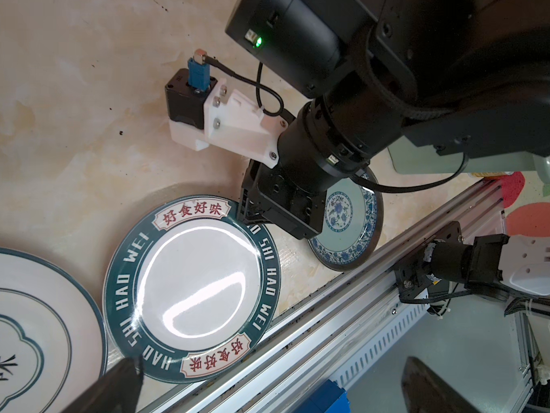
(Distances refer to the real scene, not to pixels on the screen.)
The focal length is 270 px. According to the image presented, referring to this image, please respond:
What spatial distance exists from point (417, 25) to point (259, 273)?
0.865 ft

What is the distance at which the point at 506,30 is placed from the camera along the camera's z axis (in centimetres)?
10.3

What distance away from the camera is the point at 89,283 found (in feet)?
0.794

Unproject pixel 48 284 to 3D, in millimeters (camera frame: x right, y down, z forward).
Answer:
(-193, 62, 225)

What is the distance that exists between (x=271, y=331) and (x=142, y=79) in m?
0.299

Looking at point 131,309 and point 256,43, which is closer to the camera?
point 256,43

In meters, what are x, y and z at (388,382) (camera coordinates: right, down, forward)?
(0.190, 0.277, 0.449)

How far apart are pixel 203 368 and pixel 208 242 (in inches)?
5.06

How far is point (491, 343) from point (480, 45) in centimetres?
75.8

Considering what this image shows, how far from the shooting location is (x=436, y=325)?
0.518 metres

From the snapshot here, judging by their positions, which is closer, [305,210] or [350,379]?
[305,210]

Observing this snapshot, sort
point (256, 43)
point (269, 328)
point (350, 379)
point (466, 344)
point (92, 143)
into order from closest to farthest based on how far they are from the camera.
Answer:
point (256, 43) < point (92, 143) < point (269, 328) < point (350, 379) < point (466, 344)

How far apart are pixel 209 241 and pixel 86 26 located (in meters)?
0.216

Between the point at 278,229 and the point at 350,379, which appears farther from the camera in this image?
the point at 350,379

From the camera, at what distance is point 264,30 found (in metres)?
0.135

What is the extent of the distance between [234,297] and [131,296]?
0.352 ft

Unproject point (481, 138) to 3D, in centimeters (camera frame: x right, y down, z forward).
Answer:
(9.4, -2.9, 12.6)

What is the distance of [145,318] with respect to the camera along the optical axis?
26.3cm

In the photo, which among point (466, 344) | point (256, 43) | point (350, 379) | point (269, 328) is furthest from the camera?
point (466, 344)

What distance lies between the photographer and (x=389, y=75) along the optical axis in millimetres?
128

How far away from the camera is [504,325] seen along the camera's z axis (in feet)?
2.182

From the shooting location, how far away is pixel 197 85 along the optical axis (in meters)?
0.190

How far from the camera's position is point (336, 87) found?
174mm
